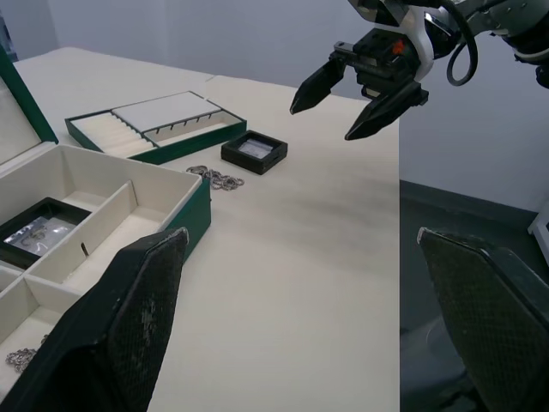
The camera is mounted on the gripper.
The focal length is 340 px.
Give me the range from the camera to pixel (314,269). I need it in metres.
0.321 m

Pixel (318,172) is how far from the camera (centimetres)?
45.5 cm

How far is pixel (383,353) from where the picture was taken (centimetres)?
26.1 cm

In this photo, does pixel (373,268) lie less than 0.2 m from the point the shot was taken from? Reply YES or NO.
NO

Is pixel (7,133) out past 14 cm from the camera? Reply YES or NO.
YES

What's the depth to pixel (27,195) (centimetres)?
31.3 cm

